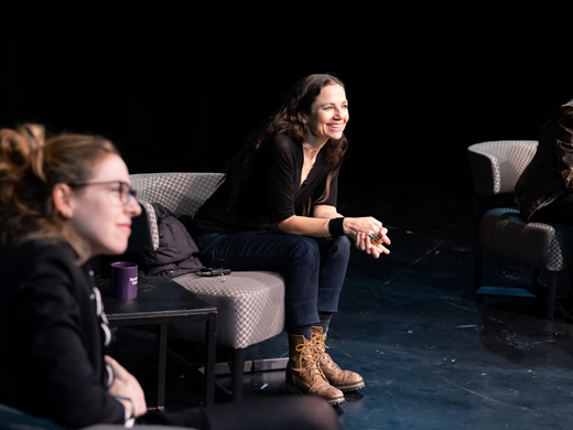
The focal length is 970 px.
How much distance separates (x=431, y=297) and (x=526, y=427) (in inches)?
65.8

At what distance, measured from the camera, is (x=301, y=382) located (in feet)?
11.5

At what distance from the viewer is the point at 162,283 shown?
10.6 ft

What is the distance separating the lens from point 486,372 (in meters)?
3.83

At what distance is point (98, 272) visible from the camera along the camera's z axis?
517 cm

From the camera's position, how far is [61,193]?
1771 millimetres

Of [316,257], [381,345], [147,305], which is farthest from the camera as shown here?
[381,345]

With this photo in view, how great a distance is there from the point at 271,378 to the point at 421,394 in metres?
0.58

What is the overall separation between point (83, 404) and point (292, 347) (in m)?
1.89

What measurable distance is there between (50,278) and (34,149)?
25 cm

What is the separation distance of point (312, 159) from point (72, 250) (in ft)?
6.75

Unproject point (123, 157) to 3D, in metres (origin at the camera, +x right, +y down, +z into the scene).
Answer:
(-1.66, -0.59, 9.96)

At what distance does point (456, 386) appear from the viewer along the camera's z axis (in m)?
3.65

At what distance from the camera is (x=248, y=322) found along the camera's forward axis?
332cm

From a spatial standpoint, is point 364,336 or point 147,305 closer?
point 147,305

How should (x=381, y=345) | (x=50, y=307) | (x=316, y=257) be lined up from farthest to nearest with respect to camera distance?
(x=381, y=345) > (x=316, y=257) > (x=50, y=307)

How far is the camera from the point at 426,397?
3.53 m

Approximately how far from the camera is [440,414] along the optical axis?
3.37 metres

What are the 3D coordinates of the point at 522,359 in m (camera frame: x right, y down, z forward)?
(0.98, 0.60, 3.99)

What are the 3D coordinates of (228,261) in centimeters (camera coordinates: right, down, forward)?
(-22, 18, 364)

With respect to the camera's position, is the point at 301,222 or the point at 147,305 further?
the point at 301,222

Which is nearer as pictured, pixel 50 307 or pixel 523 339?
pixel 50 307

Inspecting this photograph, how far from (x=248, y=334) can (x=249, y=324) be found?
3cm
